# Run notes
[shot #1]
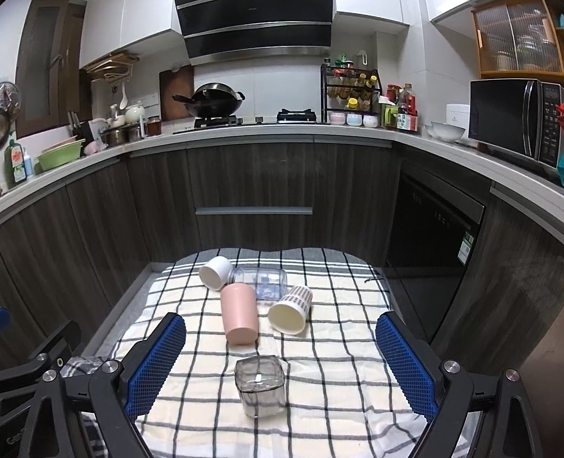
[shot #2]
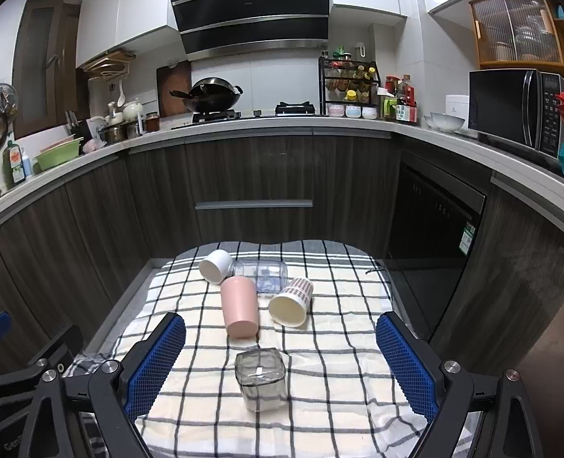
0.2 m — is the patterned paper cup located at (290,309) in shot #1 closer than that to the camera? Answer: no
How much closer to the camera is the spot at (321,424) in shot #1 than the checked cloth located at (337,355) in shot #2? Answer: 0.105 m
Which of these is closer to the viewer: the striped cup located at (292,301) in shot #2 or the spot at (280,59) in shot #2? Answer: the striped cup located at (292,301) in shot #2
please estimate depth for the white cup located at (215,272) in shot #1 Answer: 0.550 m
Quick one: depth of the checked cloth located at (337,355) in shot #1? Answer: 0.396 m
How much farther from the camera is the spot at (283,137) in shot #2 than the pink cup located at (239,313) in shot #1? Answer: 0.628 m
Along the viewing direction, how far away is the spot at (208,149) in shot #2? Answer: 1.095 m
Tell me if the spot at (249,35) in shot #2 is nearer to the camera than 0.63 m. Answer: no
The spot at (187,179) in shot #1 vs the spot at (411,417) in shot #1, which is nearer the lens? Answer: the spot at (411,417) in shot #1
